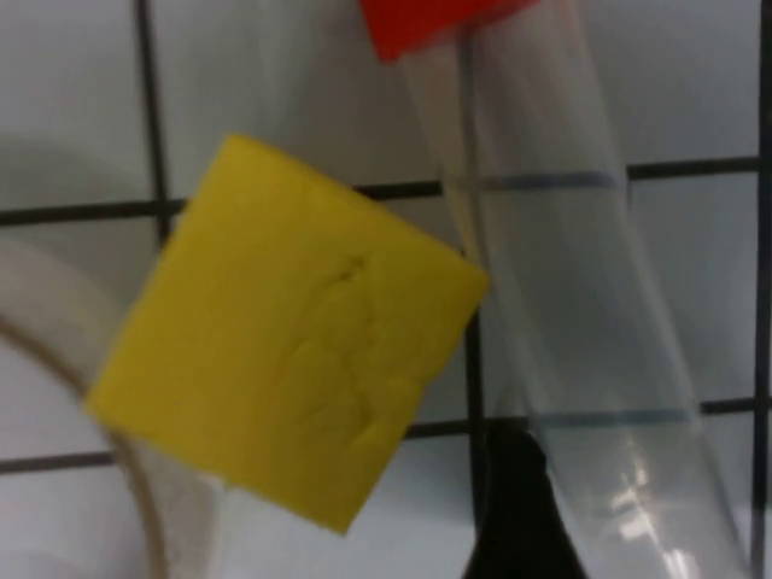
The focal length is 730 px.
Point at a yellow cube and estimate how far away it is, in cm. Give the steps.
Position in the image: (291, 391)
Edges: (214, 475), (363, 197)
Span in the image = √((363 - 214)² + (475 - 197)²) = 315 px
Actual span ≈ 3.7 cm
Depth = focal length × actual span / span in the image = 730 × 3.7 / 315 = 8.6 cm
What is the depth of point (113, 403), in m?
0.084
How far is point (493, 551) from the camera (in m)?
0.077
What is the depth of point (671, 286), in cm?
12.1
